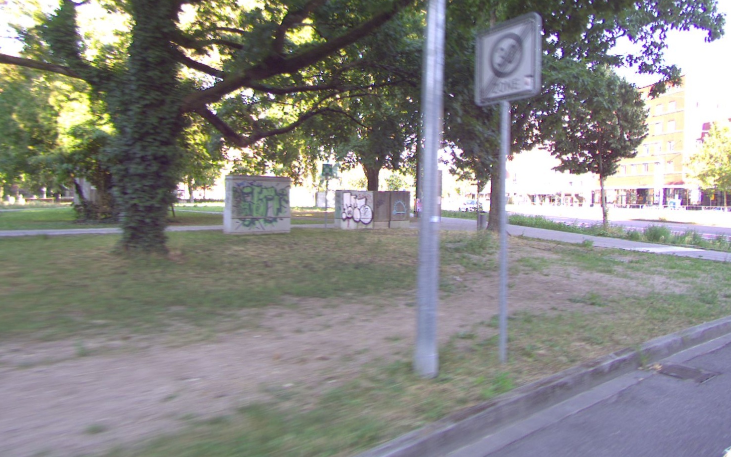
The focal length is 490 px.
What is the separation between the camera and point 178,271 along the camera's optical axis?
758 centimetres

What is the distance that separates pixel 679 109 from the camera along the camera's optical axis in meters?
77.9

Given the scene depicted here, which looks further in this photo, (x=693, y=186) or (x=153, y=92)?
(x=693, y=186)

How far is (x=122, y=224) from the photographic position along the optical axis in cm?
823

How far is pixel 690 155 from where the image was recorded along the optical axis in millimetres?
65498

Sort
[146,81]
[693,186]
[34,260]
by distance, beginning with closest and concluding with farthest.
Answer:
[34,260] < [146,81] < [693,186]

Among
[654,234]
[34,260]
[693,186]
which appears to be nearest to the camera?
[34,260]

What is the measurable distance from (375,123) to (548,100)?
6.17 meters

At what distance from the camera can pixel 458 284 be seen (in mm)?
8062

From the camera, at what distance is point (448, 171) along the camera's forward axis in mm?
23633

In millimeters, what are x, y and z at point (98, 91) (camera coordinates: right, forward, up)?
(-4919, 8789, 2420)

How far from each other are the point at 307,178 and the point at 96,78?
27.5 m

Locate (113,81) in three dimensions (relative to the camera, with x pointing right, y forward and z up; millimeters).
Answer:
(-4459, 8450, 2488)

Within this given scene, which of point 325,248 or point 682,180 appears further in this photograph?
point 682,180

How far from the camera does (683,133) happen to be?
77233mm

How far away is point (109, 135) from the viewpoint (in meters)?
8.36

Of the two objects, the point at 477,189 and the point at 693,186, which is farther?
the point at 693,186

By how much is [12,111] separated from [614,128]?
22895mm

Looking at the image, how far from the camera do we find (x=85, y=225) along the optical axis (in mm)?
15223

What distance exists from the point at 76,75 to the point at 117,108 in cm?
104

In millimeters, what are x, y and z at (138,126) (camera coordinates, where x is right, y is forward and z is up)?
(-3853, 8158, 1665)

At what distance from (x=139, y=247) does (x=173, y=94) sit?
2.61 metres

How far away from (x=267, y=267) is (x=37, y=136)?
13186 millimetres
